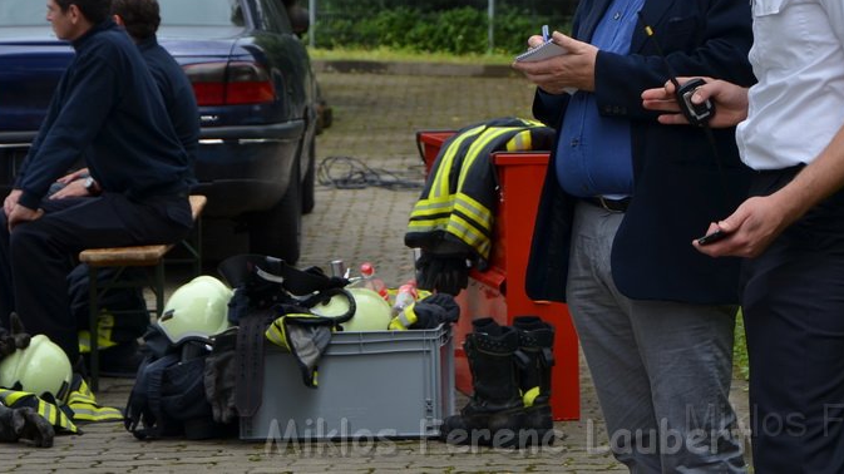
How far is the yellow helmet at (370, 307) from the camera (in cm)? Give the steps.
Edges: (343, 323), (390, 323)
Physical size ≈ 17.3 cm
Apparent size = 390 - 343 = 47 px
Focal length ≈ 1820 px
Distance from the camera = focal length * physical size / apparent size = 1820 * 17.3 / 47 = 669.9 cm
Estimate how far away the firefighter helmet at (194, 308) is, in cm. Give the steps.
Edges: (156, 322), (228, 322)
Physical size ≈ 28.1 cm
Apparent size = 228 - 156 = 72 px
Distance from the camera = focal length * physical size / apparent size = 1820 * 28.1 / 72 = 710.3 cm
